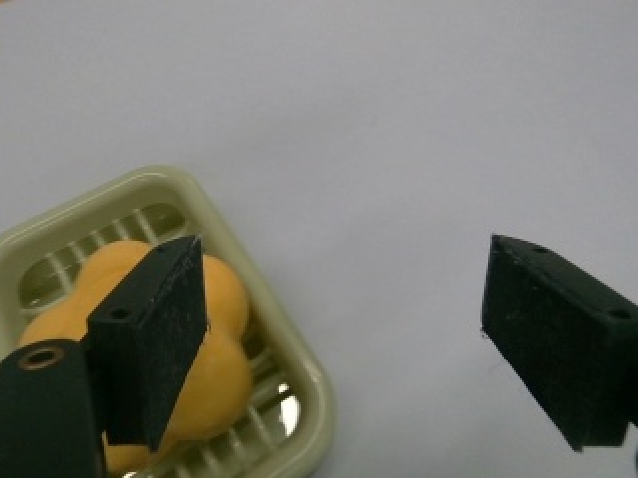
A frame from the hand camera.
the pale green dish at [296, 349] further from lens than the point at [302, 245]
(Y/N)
N
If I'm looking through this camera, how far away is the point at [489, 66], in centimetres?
25 centimetres
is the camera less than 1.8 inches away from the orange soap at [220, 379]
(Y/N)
N
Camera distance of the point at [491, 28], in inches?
10 inches
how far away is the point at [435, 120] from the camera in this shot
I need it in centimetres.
22 centimetres
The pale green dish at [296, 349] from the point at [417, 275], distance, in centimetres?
7 centimetres
